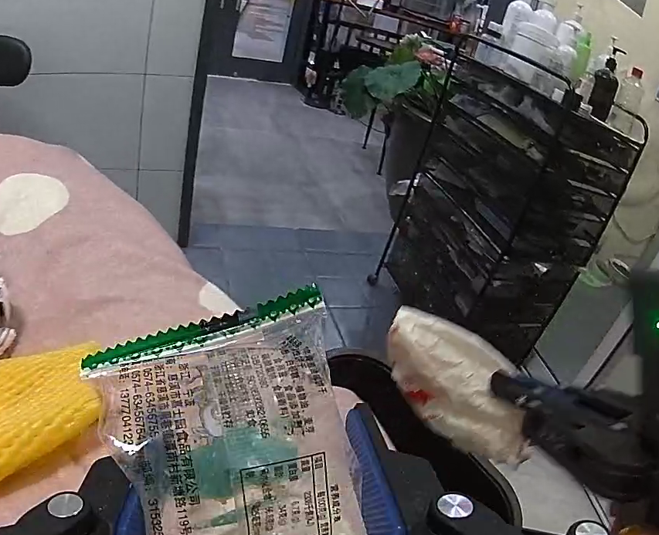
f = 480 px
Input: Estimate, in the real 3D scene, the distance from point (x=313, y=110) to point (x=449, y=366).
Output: about 374.7 cm
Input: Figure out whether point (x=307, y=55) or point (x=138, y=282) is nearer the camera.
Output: point (x=138, y=282)
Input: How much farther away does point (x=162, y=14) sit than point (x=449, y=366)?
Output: about 75.3 cm
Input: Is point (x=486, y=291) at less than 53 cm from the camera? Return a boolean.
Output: false
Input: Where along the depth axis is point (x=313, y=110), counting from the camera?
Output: about 379.6 cm
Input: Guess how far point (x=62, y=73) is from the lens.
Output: about 106.3 cm
